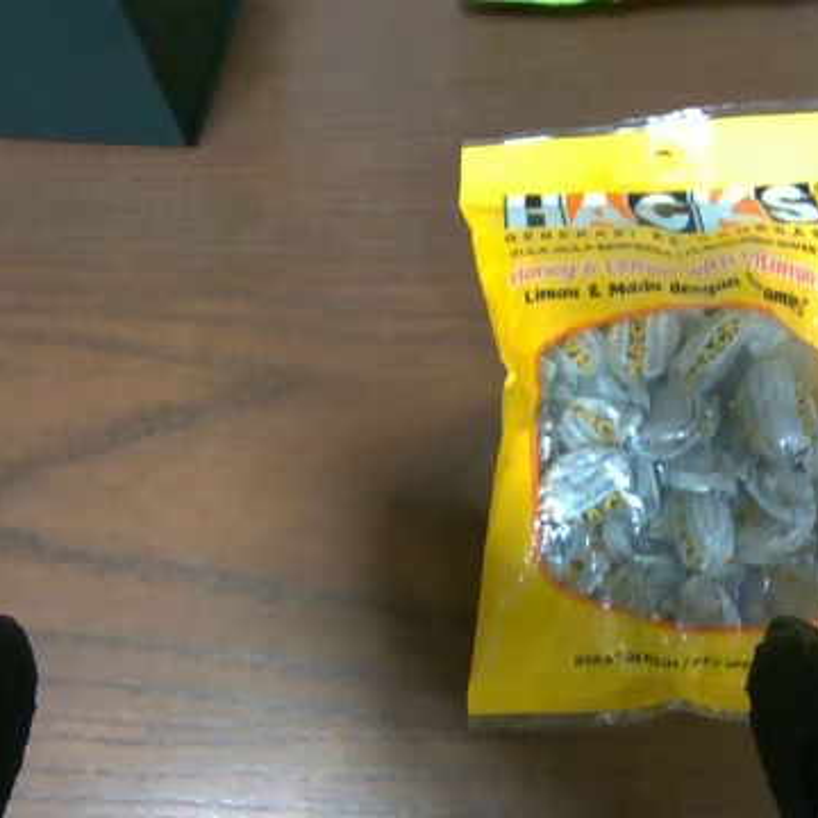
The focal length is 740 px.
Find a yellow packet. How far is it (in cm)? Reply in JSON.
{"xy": [700, 512], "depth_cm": 17.6}
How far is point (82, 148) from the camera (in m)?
0.267
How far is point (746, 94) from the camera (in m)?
0.253
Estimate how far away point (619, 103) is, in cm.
25.6
